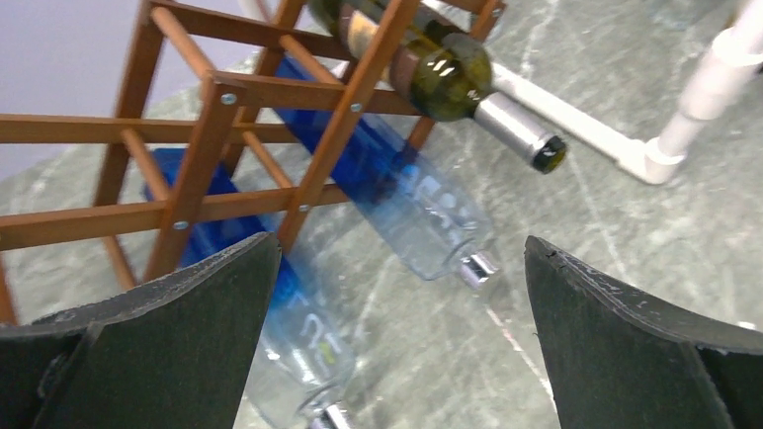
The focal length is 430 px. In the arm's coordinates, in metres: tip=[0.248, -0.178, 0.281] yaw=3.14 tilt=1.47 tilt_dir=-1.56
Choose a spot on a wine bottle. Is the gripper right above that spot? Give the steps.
Wine bottle: at (425, 48)
Spot straight below the gripper: (435, 381)
Gap right in the picture ~ 0.004 m
Gap up in the picture ~ 0.208 m
Picture right, in the arm's axes = (cos(yaw), sin(yaw)) = (cos(3.14), sin(3.14)) = (-1.000, 0.002)
Picture up, in the arm's axes = (-sin(yaw), cos(yaw)) = (-0.002, -1.000)
Move = gap right * picture right + gap up * picture up = 0.004 * (-1.000, 0.002) + 0.208 * (-0.002, -1.000) = (-0.004, -0.208) m
Target = tip + move = (0.248, -0.178) + (-0.004, -0.208) = (0.244, -0.386) m
Length of the move = sqrt((-0.004)**2 + (-0.208)**2) = 0.208 m
Lined up (within 0.02 m)? 0.208 >= 0.02, so no
